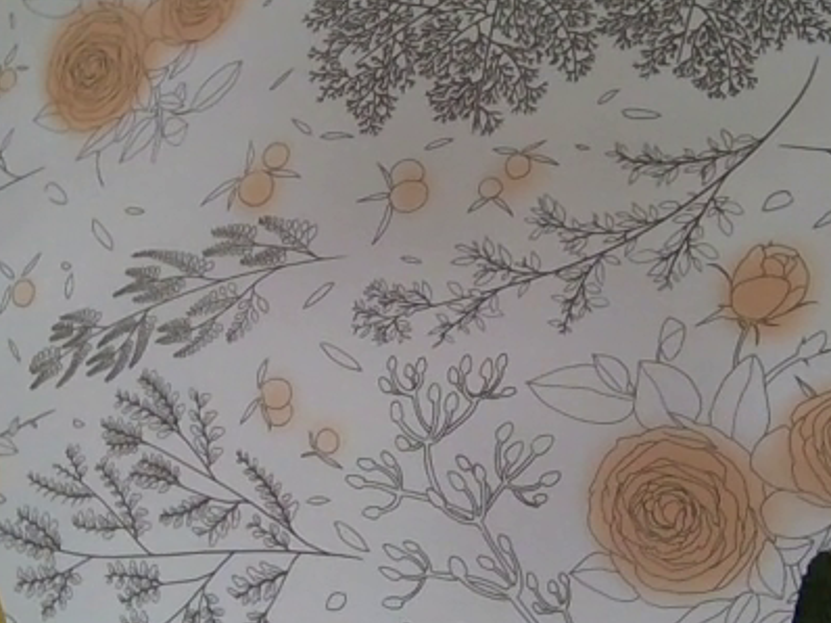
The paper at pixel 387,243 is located 13.9 cm from the end effector's fingertips.
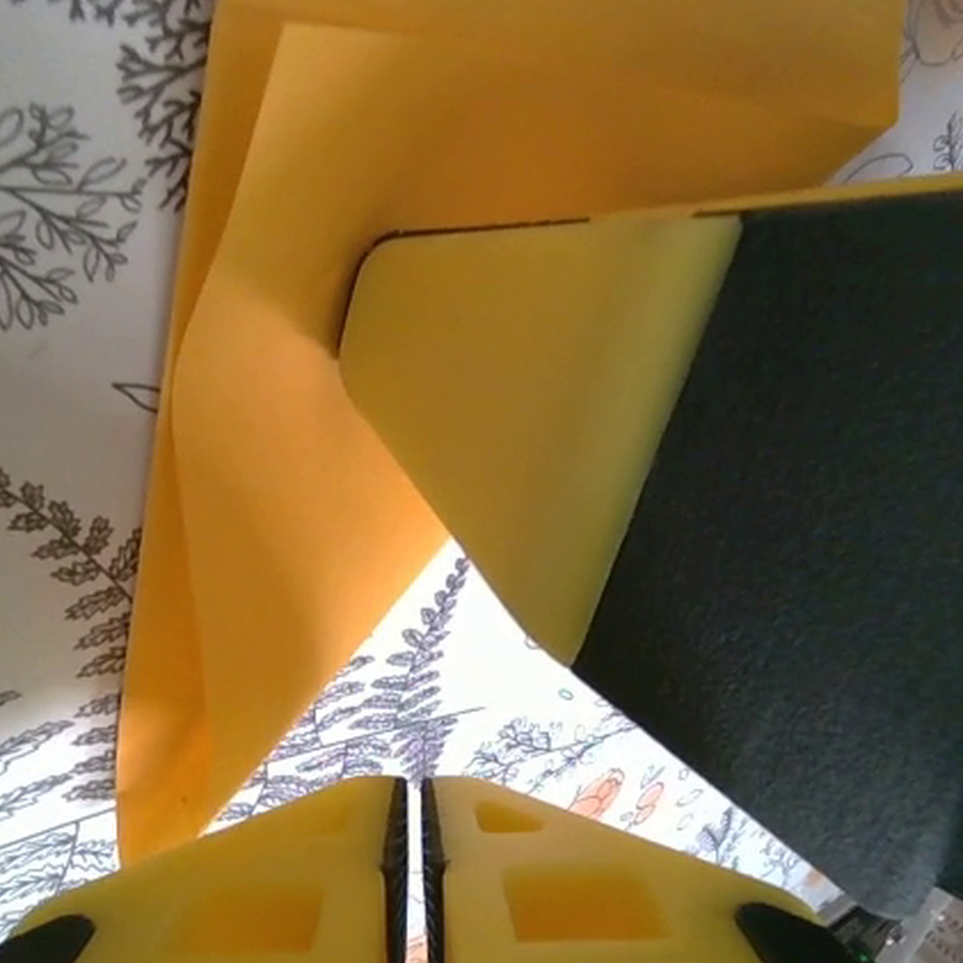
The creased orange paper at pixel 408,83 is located 7.3 cm from the end effector's fingertips.
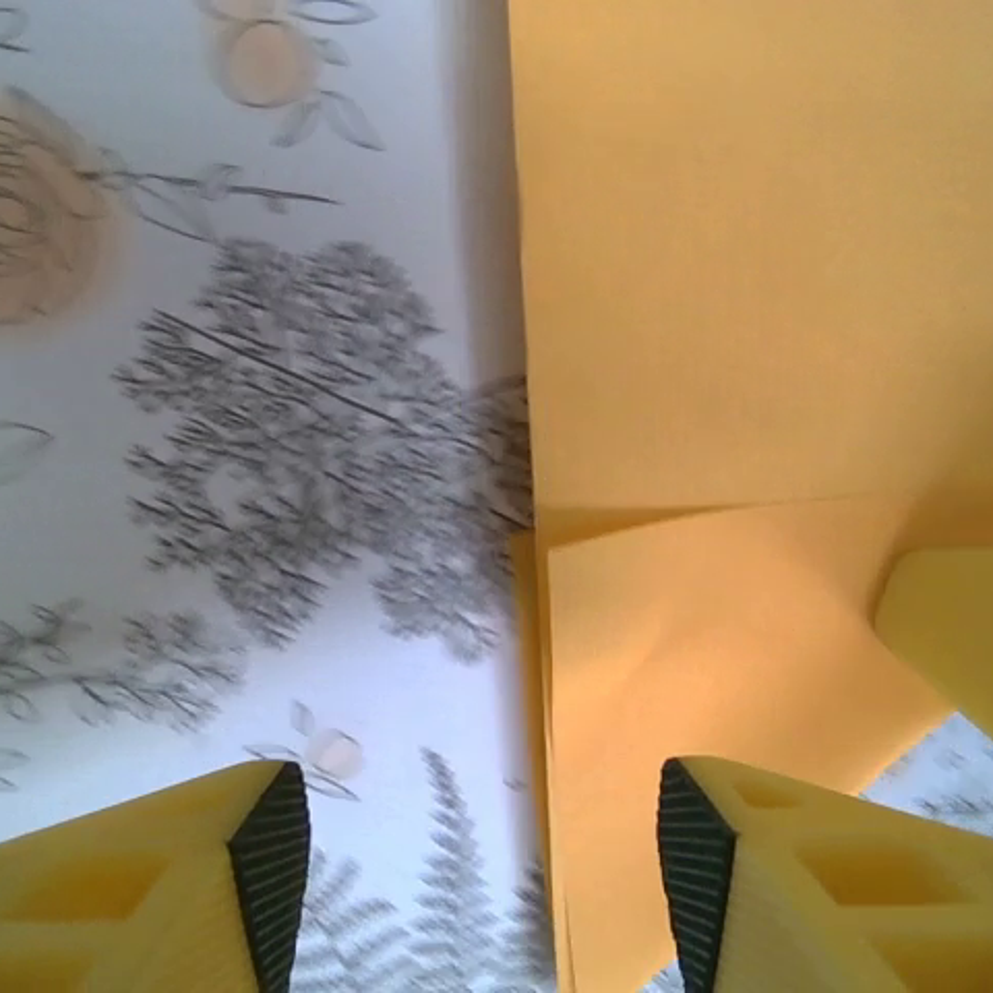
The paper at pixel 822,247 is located 10.4 cm from the end effector's fingertips.
